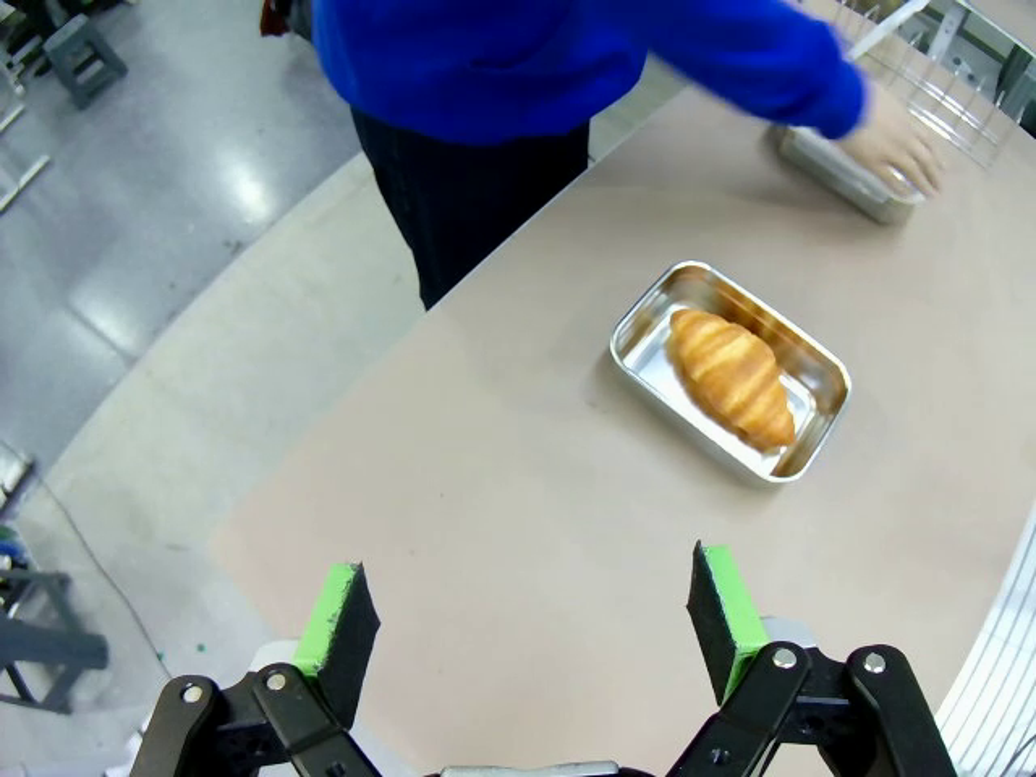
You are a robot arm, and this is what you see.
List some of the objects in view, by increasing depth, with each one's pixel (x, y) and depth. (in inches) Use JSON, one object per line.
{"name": "croissant", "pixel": [730, 373], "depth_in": 17.8}
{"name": "silver metal tray", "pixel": [818, 386], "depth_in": 18.5}
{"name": "metal wire rack", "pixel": [967, 114], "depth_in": 25.3}
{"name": "gray stool", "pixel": [80, 57], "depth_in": 85.4}

